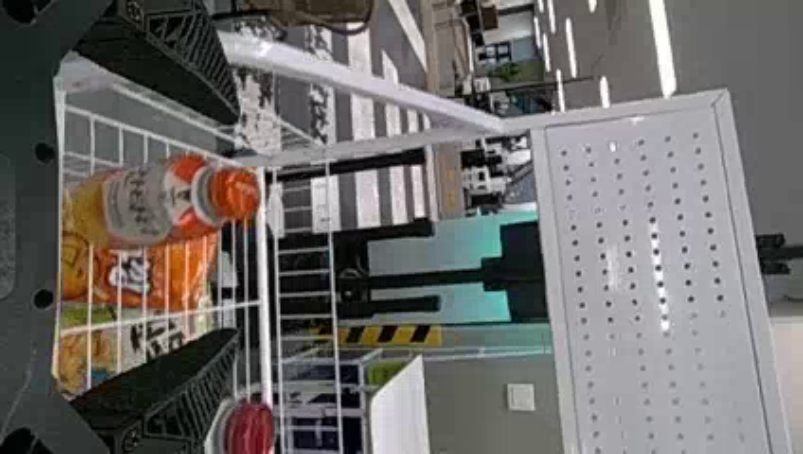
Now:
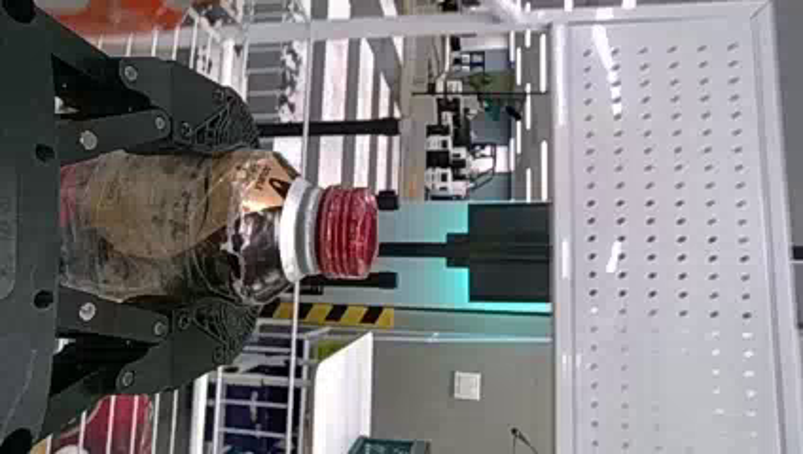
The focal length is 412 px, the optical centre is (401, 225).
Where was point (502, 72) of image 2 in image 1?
[530, 60]
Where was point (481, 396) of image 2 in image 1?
[536, 407]
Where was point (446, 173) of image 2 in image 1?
[482, 171]
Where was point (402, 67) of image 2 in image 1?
[426, 73]
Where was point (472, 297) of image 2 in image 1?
[512, 315]
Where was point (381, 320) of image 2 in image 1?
[429, 339]
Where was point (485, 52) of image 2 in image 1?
[510, 41]
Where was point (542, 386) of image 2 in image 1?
hidden
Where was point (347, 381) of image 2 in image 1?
[401, 407]
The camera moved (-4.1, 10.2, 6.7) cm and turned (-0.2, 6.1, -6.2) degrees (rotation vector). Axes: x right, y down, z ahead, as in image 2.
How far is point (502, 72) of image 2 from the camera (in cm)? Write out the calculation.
Same point in image 1: (530, 60)
Lens distortion: small
With the camera's turn undone = (530, 60) rotated by (0.2, -6.1, 6.2) degrees = (500, 75)
Parallax in y = 75 - 72 = 3 px, too small to triangulate
Depth ~ 898.0 cm
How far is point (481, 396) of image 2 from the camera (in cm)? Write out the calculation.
Same point in image 1: (536, 407)
Lens distortion: small
With the camera's turn undone = (536, 407) rotated by (0.2, -6.1, 6.2) degrees = (469, 411)
Parallax in y = 411 - 396 = 15 px
Pixels from centre = 411 - 225 = 186 px
Depth = (focal length * move down - pixels from centre * move ahead) / parallax = (412 * 10.2 - 186 * 6.7) / 15 = (4202.4 - 1246.2) / 15 = 2956.2 / 15 = 197.1 cm
